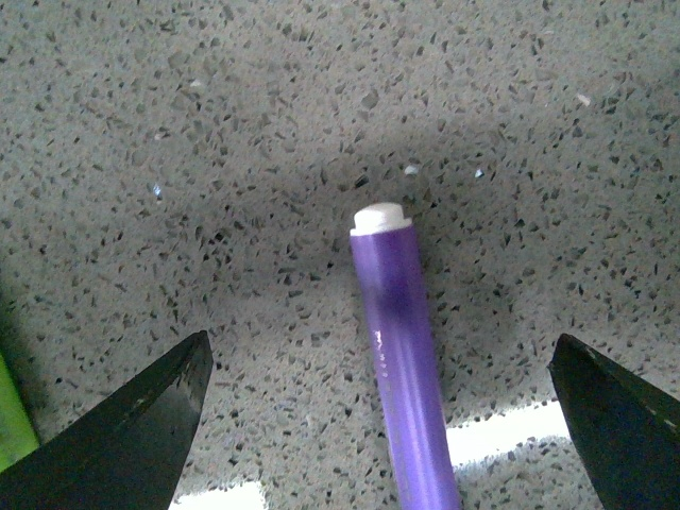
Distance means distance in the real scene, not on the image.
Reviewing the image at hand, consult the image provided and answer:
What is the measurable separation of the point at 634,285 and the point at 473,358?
0.05 metres

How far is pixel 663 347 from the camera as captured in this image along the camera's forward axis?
11.7 cm

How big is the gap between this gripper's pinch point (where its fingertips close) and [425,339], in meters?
0.01

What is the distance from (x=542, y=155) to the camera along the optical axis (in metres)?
0.11

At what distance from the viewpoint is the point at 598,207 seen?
113 mm

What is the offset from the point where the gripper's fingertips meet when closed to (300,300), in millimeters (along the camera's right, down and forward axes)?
(-19, -11, 12)

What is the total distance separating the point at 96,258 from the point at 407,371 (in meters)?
0.09

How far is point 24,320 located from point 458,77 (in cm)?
13.1

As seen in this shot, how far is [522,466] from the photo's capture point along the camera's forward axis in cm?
11.9

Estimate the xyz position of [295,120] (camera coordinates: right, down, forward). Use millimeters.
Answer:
(-11, -36, 109)

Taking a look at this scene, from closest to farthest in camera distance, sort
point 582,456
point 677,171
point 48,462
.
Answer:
point 48,462 → point 582,456 → point 677,171

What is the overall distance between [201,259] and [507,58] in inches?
3.77

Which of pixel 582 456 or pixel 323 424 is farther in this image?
pixel 323 424

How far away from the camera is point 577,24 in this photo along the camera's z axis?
109mm

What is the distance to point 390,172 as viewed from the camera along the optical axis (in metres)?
0.11

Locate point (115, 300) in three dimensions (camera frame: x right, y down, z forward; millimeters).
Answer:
(-60, 10, 112)

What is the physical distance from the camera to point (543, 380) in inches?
4.63

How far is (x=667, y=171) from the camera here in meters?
0.11

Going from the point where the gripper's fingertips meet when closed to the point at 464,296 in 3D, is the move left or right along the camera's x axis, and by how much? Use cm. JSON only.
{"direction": "right", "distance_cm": 2.5}

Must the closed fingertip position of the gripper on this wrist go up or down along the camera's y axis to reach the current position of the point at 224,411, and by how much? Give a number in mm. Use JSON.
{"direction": "down", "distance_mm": 20}

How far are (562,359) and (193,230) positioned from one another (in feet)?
0.32

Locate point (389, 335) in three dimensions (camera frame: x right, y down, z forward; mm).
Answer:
(12, 18, 102)

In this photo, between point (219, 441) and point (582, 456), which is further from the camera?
point (219, 441)

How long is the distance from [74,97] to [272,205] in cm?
5.7

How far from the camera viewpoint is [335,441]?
117mm

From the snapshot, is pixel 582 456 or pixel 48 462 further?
pixel 582 456

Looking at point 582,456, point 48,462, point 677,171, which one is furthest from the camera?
point 677,171
